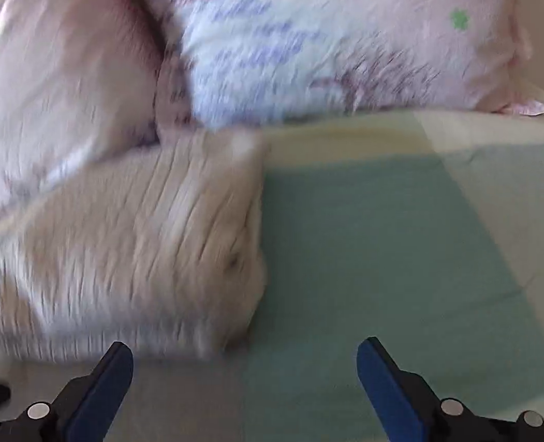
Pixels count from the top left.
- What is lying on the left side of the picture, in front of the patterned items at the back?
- It is a folded or bunched piece of beige fabric.
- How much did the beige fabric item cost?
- The photo can't tell us what it cost.
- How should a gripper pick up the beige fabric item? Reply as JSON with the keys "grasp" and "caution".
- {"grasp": "pinch a raised fold or edge of the fabric", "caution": "lift slowly and avoid catching the cloth underneath"}
- Say how far the surface at (191,401) is from the point seen at (121,252). (in cm) Answer in a sentence.
- The estimated distance from the point seen at (121,252) to the surface at (191,401) is 8.9 cm.
